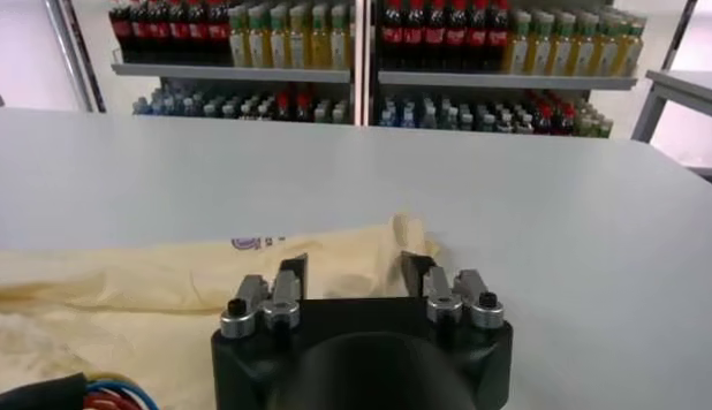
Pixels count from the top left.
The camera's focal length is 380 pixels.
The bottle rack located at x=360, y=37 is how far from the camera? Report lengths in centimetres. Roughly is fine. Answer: 121 cm.
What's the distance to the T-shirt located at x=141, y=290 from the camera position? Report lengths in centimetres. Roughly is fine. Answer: 28 cm.
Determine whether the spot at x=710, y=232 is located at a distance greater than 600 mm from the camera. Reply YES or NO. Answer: NO.
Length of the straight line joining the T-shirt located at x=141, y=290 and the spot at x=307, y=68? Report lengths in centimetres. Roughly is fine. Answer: 124 cm.
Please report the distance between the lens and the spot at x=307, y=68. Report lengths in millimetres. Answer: 1392 mm.
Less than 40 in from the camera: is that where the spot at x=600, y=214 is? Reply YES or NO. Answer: YES.
